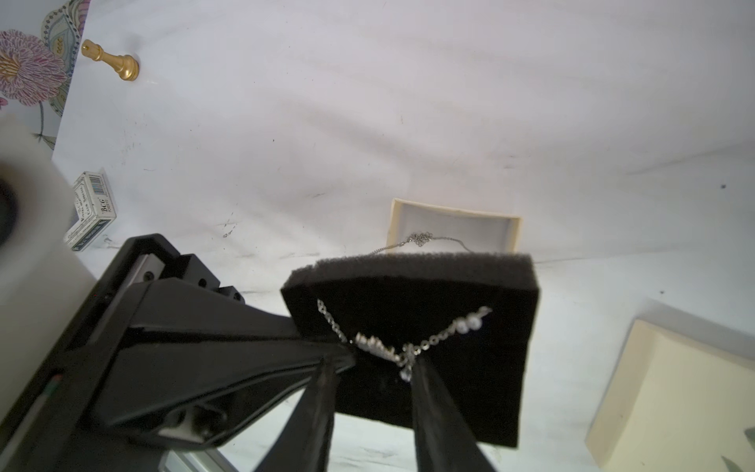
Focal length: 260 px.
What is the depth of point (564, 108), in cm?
19.1
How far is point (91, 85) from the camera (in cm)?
36.9
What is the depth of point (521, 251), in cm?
19.7
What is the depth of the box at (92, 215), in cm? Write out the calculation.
Real span ≈ 9.4 cm
Endpoints: (87, 246), (99, 173)
Apparent span = √((99 − 87)² + (246 − 173)²) = 74 px
Depth = focal length × real span / apparent span = 260 × 9.4 / 74 = 33.0 cm
